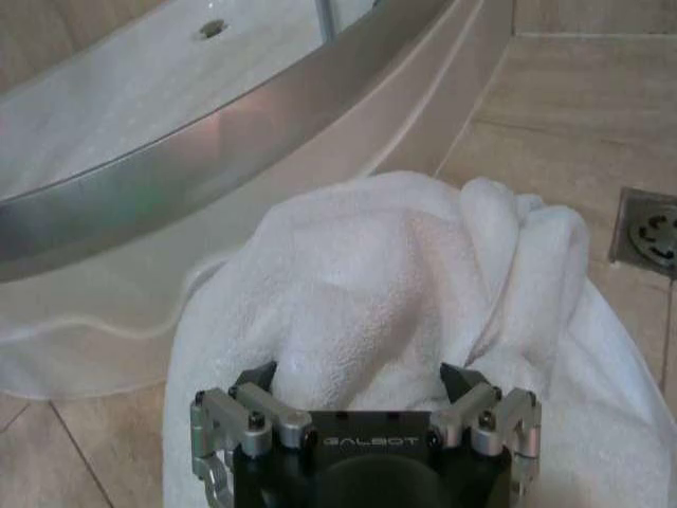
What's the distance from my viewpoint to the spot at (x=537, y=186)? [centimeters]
50.1
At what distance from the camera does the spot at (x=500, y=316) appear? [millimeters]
270
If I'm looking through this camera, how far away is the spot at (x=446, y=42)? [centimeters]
49.9
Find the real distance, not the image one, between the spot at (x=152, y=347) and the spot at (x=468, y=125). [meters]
0.552
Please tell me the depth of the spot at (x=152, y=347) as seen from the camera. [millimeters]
424
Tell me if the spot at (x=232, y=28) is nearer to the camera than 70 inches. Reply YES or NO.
YES
